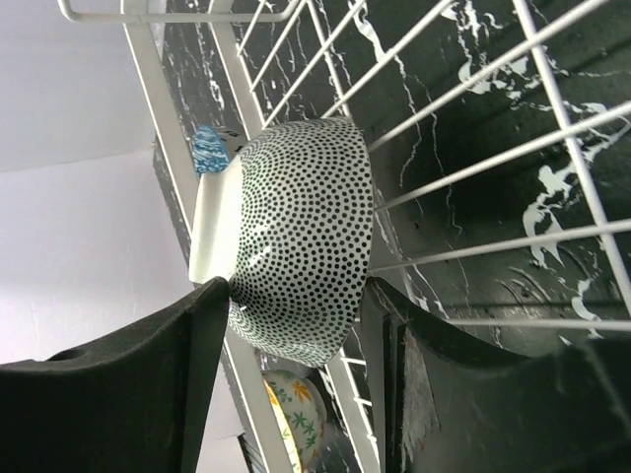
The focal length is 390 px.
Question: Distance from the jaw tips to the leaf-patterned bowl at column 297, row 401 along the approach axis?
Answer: Estimated 3.8 centimetres.

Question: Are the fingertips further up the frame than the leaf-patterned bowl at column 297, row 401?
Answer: Yes.

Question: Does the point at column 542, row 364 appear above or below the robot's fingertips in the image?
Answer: The point at column 542, row 364 appears below the robot's fingertips in the image.

